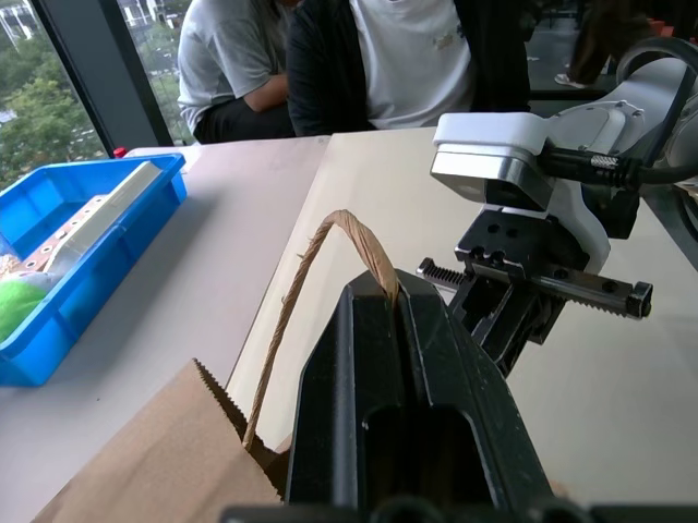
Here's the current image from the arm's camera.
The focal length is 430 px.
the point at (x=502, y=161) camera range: 6.5 in
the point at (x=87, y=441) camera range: 12.7 in
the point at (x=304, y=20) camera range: 33.1 in
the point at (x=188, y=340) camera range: 15.4 in
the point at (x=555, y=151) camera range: 6.5 in
